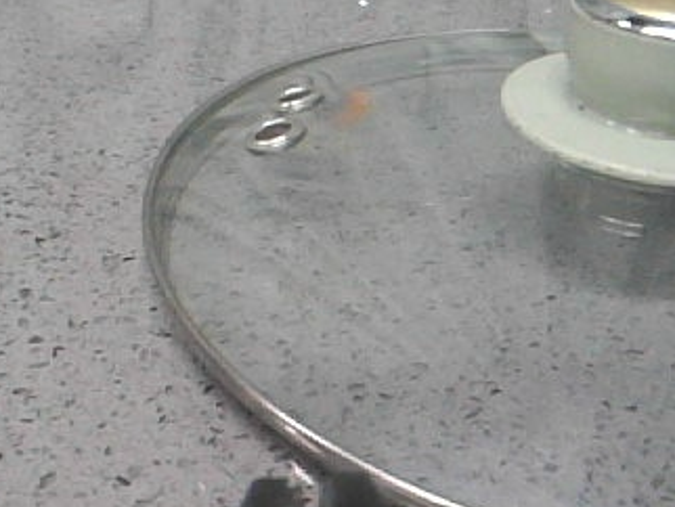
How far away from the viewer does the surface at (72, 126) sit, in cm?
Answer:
30.6 centimetres.
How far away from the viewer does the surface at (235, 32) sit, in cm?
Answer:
38.4 centimetres.
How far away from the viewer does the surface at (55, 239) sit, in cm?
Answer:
25.0 centimetres.
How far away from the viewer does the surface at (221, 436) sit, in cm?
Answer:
19.4 centimetres.
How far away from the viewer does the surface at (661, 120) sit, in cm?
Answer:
23.1 centimetres.
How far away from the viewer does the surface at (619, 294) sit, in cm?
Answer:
24.6 centimetres.
